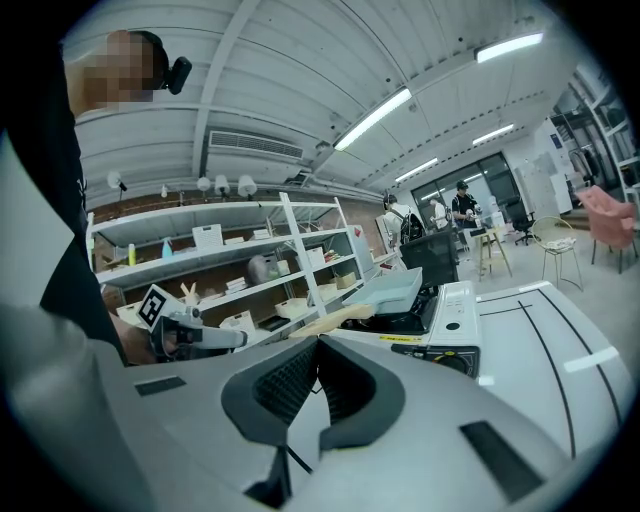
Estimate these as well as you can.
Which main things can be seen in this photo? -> There are white shelves, a pink chair, a portable stove, a white table, ceiling lights and several people.
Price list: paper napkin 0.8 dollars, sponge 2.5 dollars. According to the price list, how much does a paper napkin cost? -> A paper napkin costs 0.8 dollars.
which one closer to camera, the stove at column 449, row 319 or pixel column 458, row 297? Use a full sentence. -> Of the stove at column 449, row 319 and pixel column 458, row 297, the one in front from the camera's view is the stove at column 449, row 319.
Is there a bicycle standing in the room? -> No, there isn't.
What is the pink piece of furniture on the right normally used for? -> It is normally used for sitting on.
